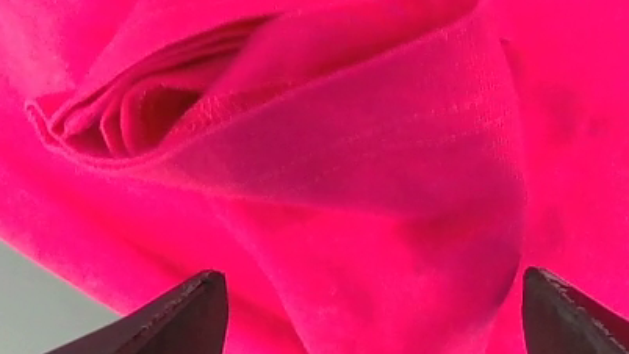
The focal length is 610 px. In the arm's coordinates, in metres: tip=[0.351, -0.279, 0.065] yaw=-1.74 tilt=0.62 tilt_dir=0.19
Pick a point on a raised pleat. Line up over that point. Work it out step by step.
Raised pleat: pixel (227, 102)
Going straight down, the gripper lands at: (389, 256)
Error right in the image ≈ -0.028 m
Error up in the image ≈ 0.045 m
Image right, in the arm's axes = (cos(yaw), sin(yaw)) = (cos(-1.74), sin(-1.74)) = (-0.168, -0.986)
Image up, in the arm's axes = (-sin(yaw), cos(yaw)) = (0.986, -0.168)
Move = error right * image right + error up * image up = -0.028 * (-0.168, -0.986) + 0.045 * (0.986, -0.168) = (0.049, 0.020) m
Goal = tip + move = (0.351, -0.279) + (0.049, 0.020) = (0.400, -0.259) m
Distance to move = sqrt(0.049^2 + 0.020^2) = 0.053 m
Lined up before moving (within 0.02 m)? 0.053 >= 0.02, so no
